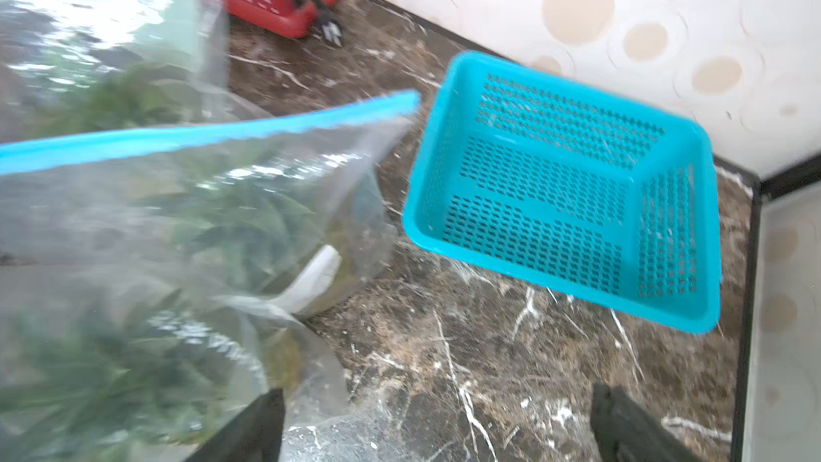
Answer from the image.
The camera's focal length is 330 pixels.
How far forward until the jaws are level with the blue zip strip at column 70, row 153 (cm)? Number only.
7.9
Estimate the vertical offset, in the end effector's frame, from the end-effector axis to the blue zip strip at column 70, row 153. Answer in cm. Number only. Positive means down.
-4.8
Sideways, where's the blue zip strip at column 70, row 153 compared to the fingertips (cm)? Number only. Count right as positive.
-16.5
